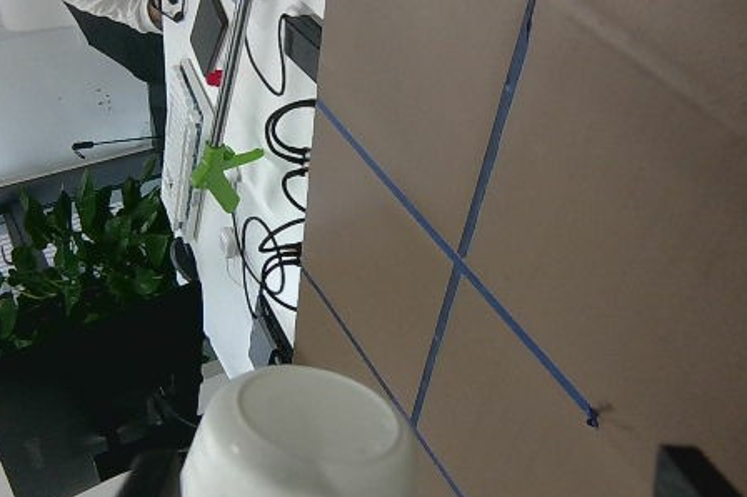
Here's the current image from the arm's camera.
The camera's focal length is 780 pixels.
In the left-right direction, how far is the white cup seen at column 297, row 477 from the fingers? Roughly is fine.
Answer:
1 inch to the left
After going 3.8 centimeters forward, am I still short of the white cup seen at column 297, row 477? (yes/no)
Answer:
no
